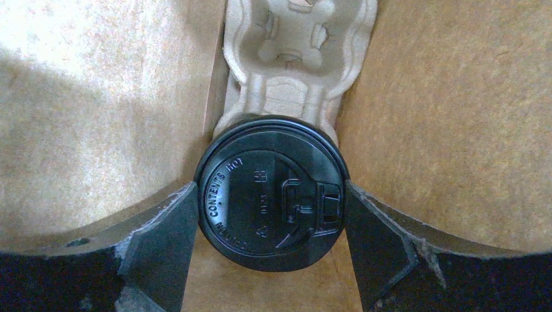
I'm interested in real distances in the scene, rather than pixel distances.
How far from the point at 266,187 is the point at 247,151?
0.020 metres

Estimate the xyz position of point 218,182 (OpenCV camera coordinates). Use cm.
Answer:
(-2.8, 1.3, 13.8)

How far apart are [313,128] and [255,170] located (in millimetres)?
35

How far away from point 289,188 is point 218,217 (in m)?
0.037

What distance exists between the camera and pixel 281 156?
0.139 metres

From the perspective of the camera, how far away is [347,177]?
142 mm

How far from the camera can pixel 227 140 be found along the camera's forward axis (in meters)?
0.138

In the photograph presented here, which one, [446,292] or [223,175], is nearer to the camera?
[446,292]

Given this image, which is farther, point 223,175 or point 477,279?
point 223,175

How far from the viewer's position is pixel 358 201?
0.369ft

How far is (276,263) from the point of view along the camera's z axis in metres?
0.141

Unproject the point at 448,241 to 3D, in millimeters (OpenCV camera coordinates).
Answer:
(45, 23, 74)

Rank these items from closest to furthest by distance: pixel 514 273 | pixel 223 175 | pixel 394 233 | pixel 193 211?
1. pixel 514 273
2. pixel 394 233
3. pixel 193 211
4. pixel 223 175

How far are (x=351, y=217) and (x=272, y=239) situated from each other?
5.7 cm

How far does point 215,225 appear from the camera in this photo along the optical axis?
0.426 feet

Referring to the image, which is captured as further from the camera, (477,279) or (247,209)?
(247,209)

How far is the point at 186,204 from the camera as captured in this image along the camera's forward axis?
11.0 centimetres

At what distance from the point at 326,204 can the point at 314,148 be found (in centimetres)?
2.8

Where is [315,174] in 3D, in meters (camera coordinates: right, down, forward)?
(0.019, 0.009, 0.139)

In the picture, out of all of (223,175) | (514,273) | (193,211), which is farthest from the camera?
(223,175)

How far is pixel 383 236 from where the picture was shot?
7.8 centimetres

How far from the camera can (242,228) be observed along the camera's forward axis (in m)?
0.139

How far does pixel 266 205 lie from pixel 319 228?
0.028 m
